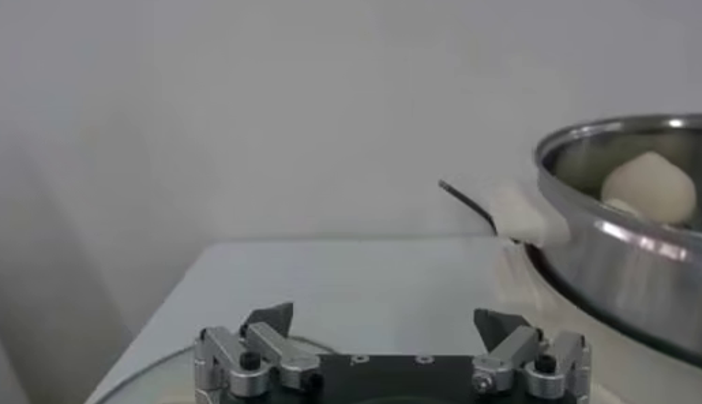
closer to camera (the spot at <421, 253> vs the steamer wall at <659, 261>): the steamer wall at <659, 261>
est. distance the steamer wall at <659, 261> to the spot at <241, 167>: 0.564 m
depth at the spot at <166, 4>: 0.603 m
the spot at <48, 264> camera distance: 0.771 m
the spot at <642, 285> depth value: 0.245 m
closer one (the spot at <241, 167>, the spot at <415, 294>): the spot at <415, 294>
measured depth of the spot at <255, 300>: 0.581 m
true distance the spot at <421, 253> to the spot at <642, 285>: 0.423 m
